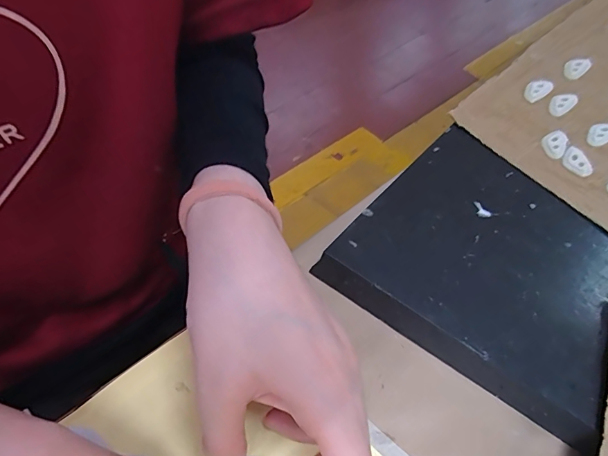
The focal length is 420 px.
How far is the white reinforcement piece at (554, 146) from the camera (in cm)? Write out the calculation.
Edge pixels: (555, 130), (555, 160)
True size ≈ 2.2 cm
Apparent size = 160 − 130 = 30 px
Depth = focal length × true size / apparent size = 420 × 2.2 / 30 = 30.8 cm
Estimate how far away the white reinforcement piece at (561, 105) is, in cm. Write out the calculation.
Edge pixels: (548, 111), (577, 96)
True size ≈ 2.5 cm
Apparent size = √((577 − 548)² + (111 − 96)²) = 33 px
Depth = focal length × true size / apparent size = 420 × 2.5 / 33 = 31.8 cm
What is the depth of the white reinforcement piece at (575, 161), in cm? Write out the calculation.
Edge pixels: (564, 154), (592, 172)
True size ≈ 2.5 cm
Apparent size = √((592 − 564)² + (172 − 154)²) = 33 px
Depth = focal length × true size / apparent size = 420 × 2.5 / 33 = 31.8 cm
